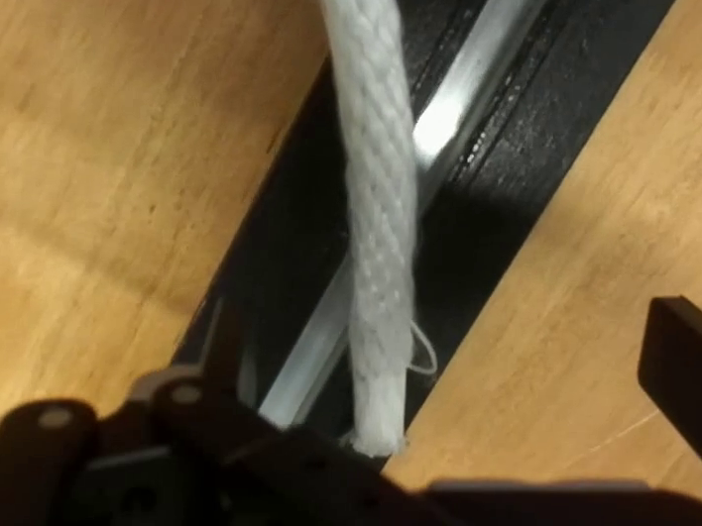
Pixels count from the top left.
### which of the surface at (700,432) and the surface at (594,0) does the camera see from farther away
the surface at (594,0)

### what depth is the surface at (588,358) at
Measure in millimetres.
around 269 millimeters

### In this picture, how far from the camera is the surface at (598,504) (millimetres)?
around 95 millimeters

